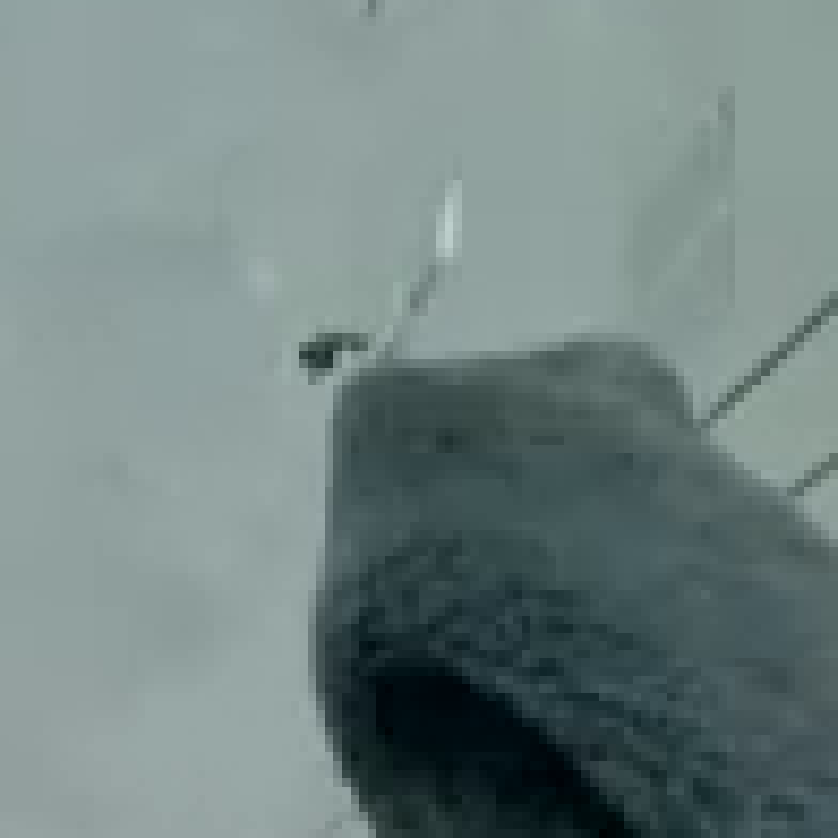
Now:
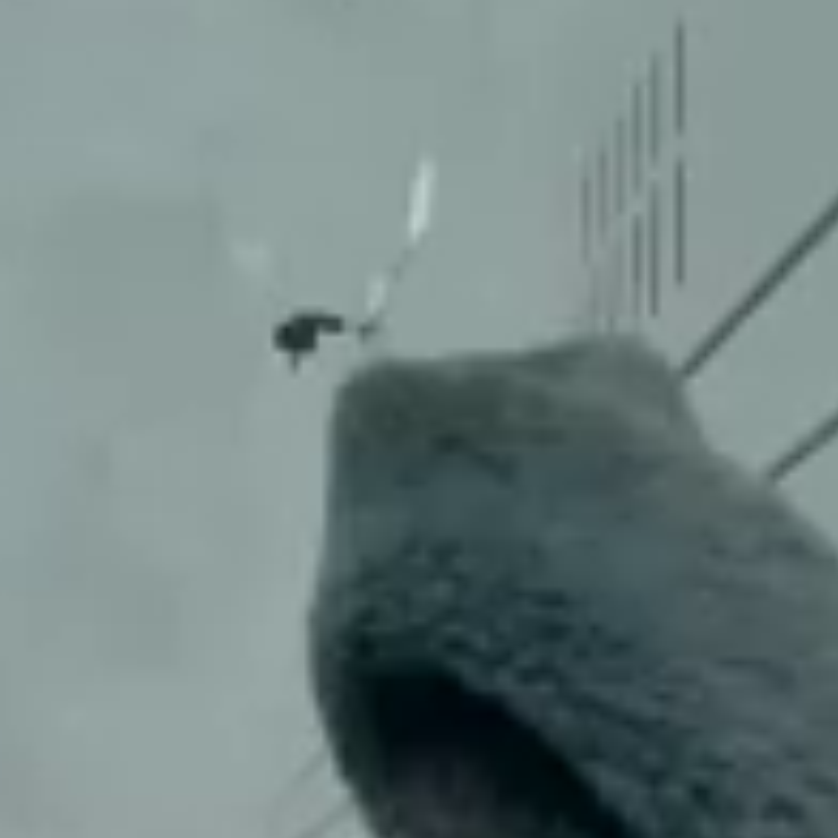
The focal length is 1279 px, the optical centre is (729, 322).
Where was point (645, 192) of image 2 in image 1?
[694, 245]
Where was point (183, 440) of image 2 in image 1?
[206, 455]
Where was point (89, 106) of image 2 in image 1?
[104, 133]
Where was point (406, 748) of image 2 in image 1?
on the gripper
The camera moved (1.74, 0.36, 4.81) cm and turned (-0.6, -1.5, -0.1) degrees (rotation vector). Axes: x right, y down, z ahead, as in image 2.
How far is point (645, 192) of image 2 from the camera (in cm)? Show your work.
In image 1: (694, 245)
Lens distortion: small
Without the rotation = (694, 245) rotated by (0.6, 1.5, 0.1) degrees = (728, 232)
Shift in x = 728 - 645 = 83 px
Pixels from centre = 728 - 729 = -1 px
Depth = (focal length × move right - pixels from centre × move ahead) / shift = (1279 × 1.74 - (-1) × 4.81) / 83 = (2225.46 - (-4.81)) / 83 = 2230.27 / 83 = 26.9 cm
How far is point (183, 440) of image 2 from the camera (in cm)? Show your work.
In image 1: (206, 455)
Lens distortion: too large to triangulate
Depth by eye ≈ 77.7 cm
